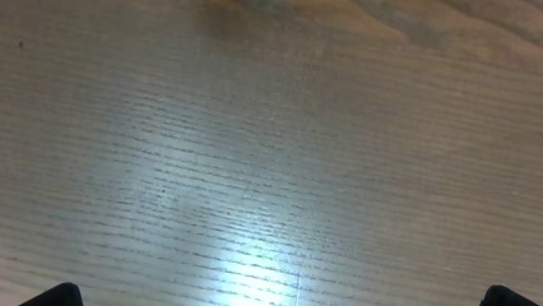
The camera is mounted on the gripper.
the spot at <490, 119> distance from lens ... 8.9 in.
straight-line distance the spot at <157, 244> to the spot at <490, 119> ... 7.9 in.
range the spot at <256, 70> to the spot at <221, 186> ... 2.6 in.
